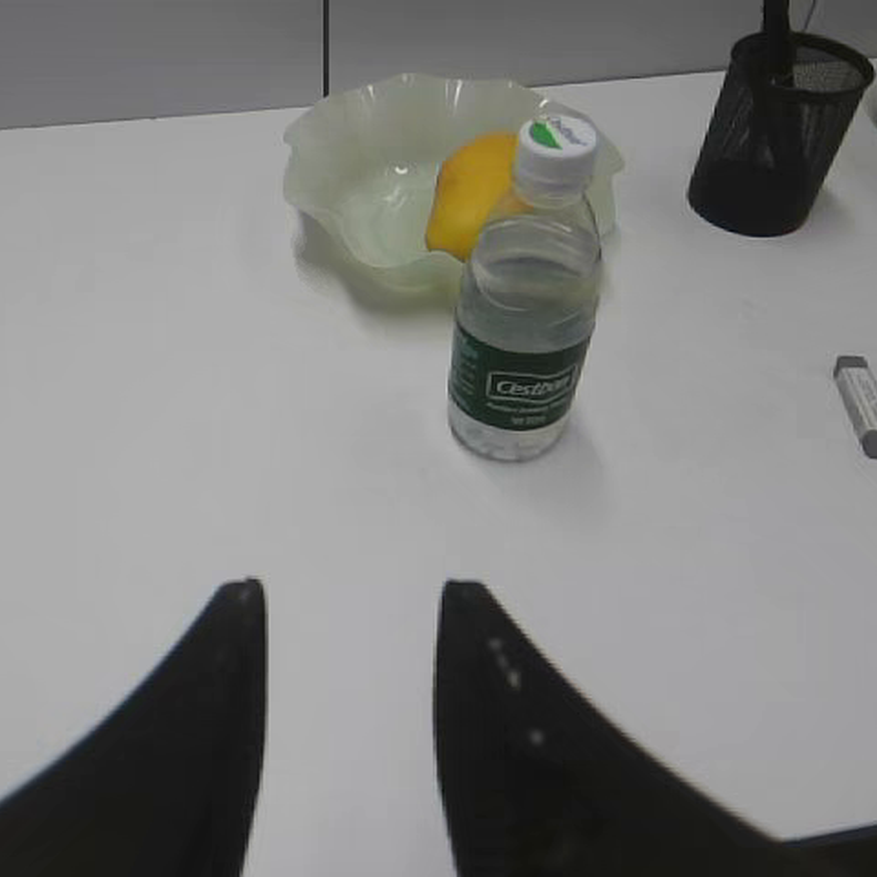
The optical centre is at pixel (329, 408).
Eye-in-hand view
Q: How far is the grey-ended white eraser from the closed-fingertip point along each camera axis (x right, y up, z backward)? Report x, y, z in mm, measured from the fingertips.
A: (274, 44, -353)
Q: Where would the bottle be in the camera's coordinate system (x right, y up, z backward)? Give x, y, z in mm.
A: (84, 39, -385)
